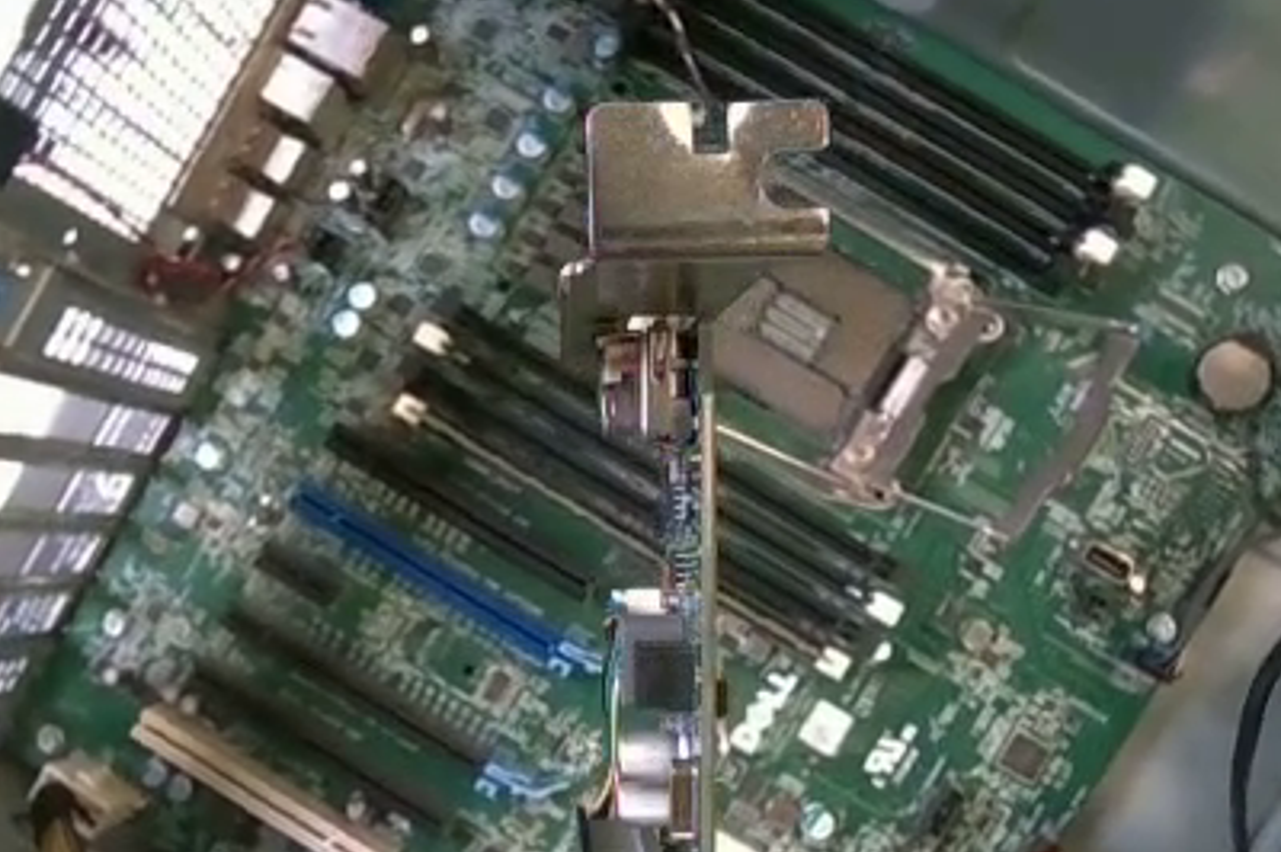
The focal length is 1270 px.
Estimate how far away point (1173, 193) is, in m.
0.354
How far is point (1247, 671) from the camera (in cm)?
36.5
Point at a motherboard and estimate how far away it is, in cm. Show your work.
Position in the image: (1016, 417)
Opposite edges: (241, 273), (1111, 764)
Size in pixels = sqrt((1111 - 241)**2 + (764 - 273)**2) = 999 px
Real size ~ 29.0 cm
Depth = focal length * real size / size in pixels = 1270 * 29.0 / 999 = 36.9 cm
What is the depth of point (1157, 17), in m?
0.295
